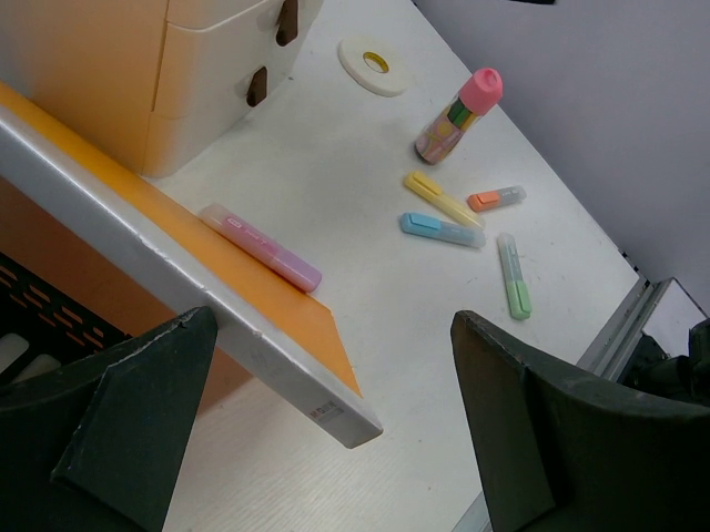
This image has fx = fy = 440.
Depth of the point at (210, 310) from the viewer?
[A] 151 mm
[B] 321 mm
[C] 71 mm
A
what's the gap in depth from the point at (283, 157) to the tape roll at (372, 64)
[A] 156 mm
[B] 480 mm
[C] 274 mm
A
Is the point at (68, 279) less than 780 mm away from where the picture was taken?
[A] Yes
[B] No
A
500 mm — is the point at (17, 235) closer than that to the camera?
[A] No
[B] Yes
B
